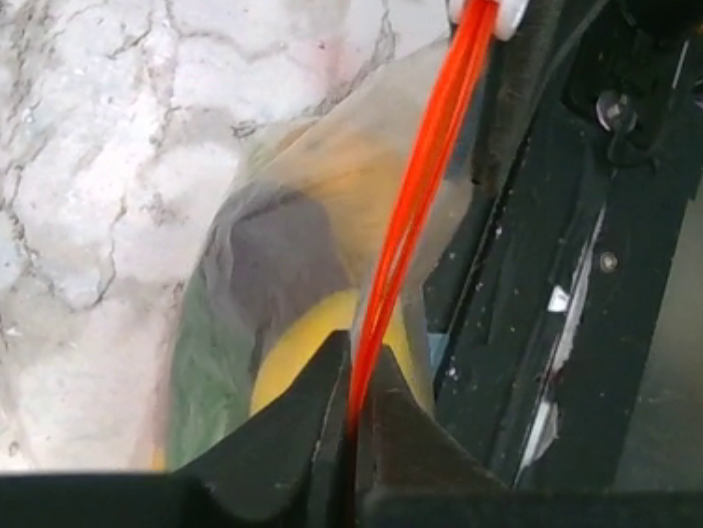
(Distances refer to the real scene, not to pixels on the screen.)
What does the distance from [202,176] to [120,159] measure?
40 mm

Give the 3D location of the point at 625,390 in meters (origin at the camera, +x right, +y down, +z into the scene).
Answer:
(0.166, 0.077, 0.433)

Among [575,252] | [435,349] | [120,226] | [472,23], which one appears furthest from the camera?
[575,252]

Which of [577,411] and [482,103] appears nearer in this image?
[482,103]

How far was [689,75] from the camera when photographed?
483mm

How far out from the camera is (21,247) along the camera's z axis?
1.124ft

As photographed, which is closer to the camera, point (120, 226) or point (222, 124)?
point (120, 226)

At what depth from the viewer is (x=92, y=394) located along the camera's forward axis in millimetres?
342

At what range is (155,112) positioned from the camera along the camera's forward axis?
1.222 ft

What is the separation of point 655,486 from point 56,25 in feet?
1.371

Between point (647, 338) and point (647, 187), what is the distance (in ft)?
0.320

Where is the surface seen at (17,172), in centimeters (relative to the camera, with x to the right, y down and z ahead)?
(-15.5, -4.3, 34.7)

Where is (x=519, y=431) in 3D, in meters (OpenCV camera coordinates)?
(0.095, 0.095, 0.407)

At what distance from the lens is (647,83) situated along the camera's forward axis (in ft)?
1.525

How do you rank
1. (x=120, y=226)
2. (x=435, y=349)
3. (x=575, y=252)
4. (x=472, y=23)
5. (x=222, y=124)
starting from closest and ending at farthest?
(x=472, y=23)
(x=120, y=226)
(x=222, y=124)
(x=435, y=349)
(x=575, y=252)

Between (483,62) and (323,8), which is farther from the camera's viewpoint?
(323,8)

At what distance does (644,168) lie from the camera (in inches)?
18.22

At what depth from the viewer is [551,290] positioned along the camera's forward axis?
0.430m

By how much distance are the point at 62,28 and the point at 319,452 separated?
339 millimetres

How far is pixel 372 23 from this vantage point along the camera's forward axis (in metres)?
0.420

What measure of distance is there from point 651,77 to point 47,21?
36.0 cm

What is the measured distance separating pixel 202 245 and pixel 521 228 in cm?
18.6

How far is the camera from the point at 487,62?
11.7 cm
